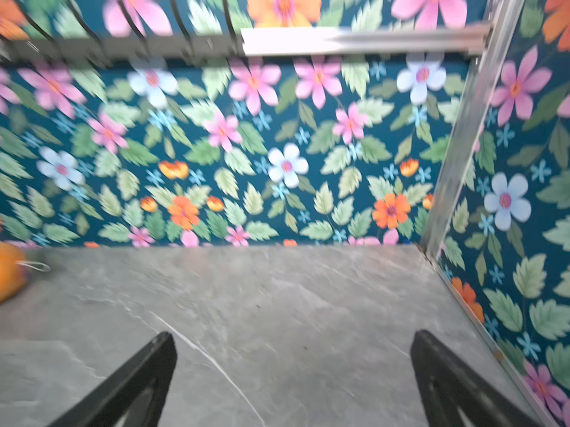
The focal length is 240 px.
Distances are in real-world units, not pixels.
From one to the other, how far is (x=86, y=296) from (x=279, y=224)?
0.41 metres

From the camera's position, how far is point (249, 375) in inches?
13.81

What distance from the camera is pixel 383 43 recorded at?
380 millimetres

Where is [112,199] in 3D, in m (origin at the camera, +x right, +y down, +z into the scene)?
(-0.401, -0.031, 0.559)

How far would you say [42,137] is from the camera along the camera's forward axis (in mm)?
507

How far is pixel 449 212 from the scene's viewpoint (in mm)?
493

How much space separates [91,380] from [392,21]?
2.267 feet

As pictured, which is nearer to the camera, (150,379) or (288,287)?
(150,379)

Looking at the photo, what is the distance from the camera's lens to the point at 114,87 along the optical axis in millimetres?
454

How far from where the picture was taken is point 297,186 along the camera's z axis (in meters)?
0.53

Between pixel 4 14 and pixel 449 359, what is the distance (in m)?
0.72

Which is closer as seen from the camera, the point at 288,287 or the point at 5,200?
the point at 288,287

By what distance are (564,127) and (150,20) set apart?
0.62 metres

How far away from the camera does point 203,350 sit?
384 mm

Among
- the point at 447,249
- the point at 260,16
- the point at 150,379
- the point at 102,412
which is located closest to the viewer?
the point at 102,412

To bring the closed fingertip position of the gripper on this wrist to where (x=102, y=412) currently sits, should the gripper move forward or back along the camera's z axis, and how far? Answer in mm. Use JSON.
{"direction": "back", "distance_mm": 34}

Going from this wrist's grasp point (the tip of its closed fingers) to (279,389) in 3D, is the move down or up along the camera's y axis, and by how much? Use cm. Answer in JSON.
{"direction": "down", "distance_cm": 17.7}

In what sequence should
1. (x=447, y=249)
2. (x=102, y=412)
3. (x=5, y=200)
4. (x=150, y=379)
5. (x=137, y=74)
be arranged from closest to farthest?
(x=102, y=412)
(x=150, y=379)
(x=137, y=74)
(x=447, y=249)
(x=5, y=200)

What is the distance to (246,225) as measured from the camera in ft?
1.89

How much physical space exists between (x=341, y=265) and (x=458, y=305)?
221mm

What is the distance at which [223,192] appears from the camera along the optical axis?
53.8 cm

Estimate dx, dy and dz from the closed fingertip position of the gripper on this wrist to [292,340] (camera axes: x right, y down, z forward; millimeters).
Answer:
(12, 143, 298)

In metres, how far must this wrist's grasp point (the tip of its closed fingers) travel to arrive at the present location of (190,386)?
0.33

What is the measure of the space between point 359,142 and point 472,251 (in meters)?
0.29

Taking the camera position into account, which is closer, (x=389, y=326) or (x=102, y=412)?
(x=102, y=412)

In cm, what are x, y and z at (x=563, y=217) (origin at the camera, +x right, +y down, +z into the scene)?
(36.3, 0.5, 31.1)

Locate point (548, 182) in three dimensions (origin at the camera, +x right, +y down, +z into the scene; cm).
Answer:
(36.0, -3.9, 32.5)
